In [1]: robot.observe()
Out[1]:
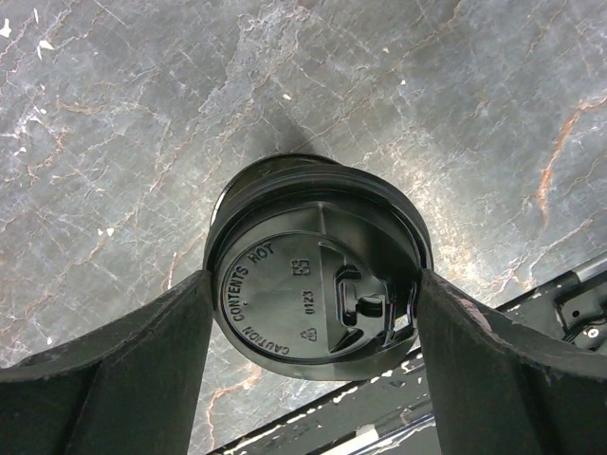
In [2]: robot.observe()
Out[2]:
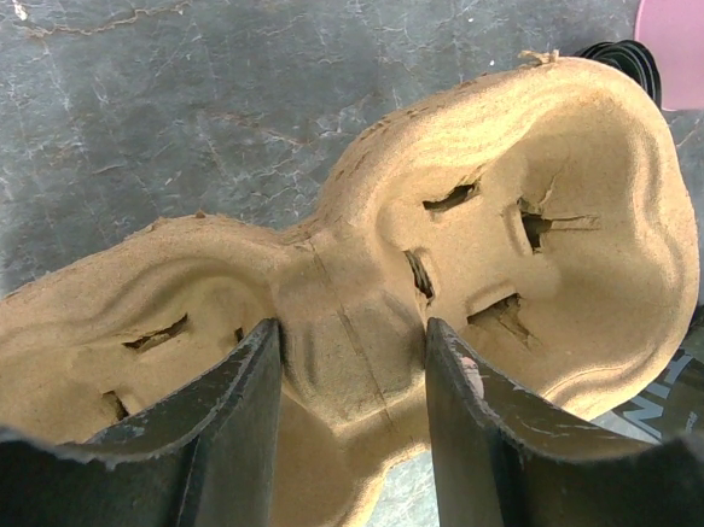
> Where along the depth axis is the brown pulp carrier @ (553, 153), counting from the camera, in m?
0.167
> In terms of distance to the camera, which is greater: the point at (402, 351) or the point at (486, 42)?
point at (486, 42)
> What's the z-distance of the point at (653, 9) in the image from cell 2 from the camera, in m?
0.323
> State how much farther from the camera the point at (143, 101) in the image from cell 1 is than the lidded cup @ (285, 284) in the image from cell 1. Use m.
0.137
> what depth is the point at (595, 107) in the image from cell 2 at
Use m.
0.145
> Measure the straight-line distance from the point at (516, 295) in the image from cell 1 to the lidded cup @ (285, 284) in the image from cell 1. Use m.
0.256
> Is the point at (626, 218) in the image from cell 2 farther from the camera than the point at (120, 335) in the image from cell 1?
Yes.
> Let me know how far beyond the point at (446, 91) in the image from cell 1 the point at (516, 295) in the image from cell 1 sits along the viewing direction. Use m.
0.045
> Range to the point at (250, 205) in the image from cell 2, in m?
0.232
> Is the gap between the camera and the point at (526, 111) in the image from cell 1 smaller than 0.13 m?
No.
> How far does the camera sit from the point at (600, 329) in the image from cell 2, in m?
0.169
